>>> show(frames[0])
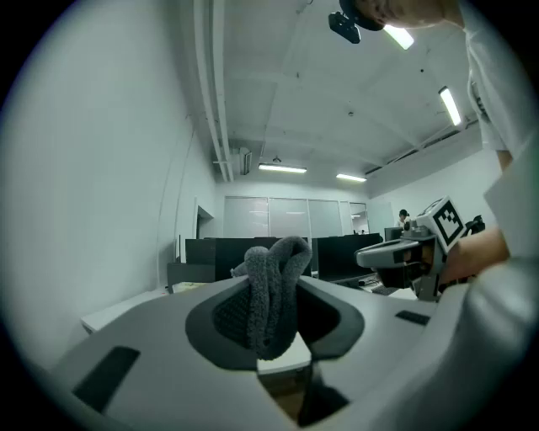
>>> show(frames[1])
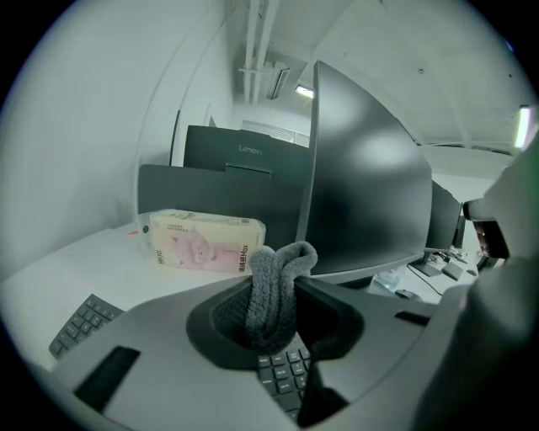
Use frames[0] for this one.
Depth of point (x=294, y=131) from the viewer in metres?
I'd estimate 2.70 m.
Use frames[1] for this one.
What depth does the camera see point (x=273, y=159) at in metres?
I'd say 0.50 m.
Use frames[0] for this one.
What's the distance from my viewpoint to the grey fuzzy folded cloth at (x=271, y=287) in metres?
Around 0.08 m.
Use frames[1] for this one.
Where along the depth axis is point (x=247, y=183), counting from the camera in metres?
Around 0.36 m.
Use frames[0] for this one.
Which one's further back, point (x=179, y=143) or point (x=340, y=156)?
Point (x=340, y=156) is the farther one.
